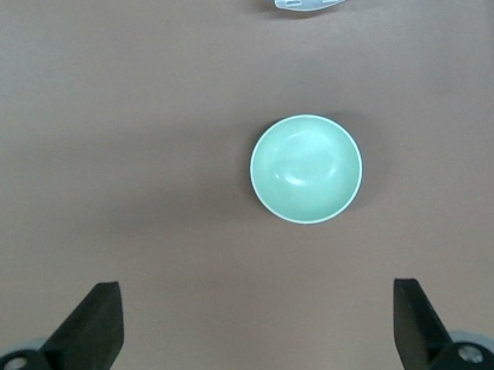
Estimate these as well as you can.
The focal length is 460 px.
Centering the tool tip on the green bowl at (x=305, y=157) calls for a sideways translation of 0.04 m right.
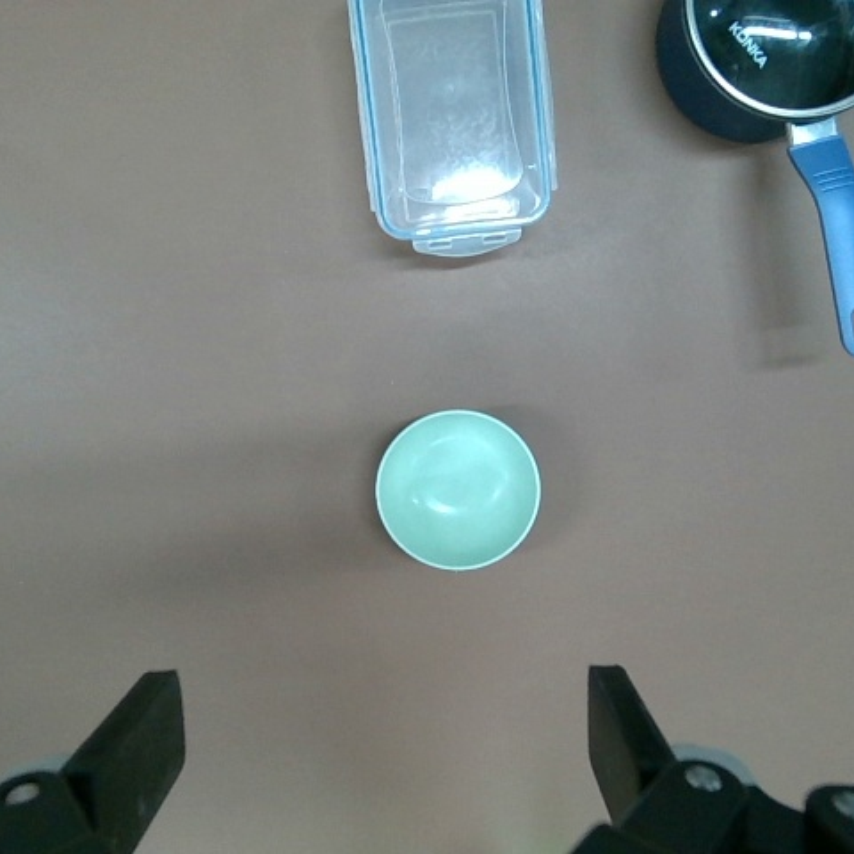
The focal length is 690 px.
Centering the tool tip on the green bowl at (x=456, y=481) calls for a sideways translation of 0.04 m right.
